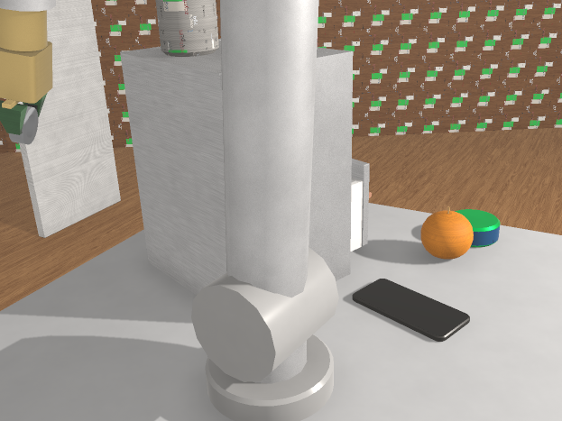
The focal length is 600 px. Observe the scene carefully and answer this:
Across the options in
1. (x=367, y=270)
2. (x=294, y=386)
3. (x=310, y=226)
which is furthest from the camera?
(x=367, y=270)

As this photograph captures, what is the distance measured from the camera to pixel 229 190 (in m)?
0.566

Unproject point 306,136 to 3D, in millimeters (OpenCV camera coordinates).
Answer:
(23, -66, 542)

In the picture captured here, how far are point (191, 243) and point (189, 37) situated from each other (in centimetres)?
27.7

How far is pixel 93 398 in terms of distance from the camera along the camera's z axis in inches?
26.62

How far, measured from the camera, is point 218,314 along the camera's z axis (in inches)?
23.78

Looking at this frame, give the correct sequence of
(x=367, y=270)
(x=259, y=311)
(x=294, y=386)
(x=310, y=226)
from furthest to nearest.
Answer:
(x=367, y=270), (x=310, y=226), (x=294, y=386), (x=259, y=311)

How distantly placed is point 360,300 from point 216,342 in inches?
10.78

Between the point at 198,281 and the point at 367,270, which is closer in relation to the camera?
the point at 198,281

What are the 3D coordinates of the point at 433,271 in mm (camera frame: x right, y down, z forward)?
(231, 93, 913)

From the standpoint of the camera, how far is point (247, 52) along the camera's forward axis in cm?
49.5

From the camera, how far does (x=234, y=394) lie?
62.1 cm

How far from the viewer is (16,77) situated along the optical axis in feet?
2.411

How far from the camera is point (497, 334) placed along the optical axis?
2.491ft

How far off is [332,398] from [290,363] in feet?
0.228

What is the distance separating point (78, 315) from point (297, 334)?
1.239ft

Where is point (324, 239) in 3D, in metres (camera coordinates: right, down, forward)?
(0.061, 0.041, 0.853)

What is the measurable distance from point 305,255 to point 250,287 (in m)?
0.064

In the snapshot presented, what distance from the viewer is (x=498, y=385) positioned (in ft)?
2.205

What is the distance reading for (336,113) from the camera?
797 mm

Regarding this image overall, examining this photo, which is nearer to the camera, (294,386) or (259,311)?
(259,311)

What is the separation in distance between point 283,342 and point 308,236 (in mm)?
106

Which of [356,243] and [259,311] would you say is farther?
[356,243]
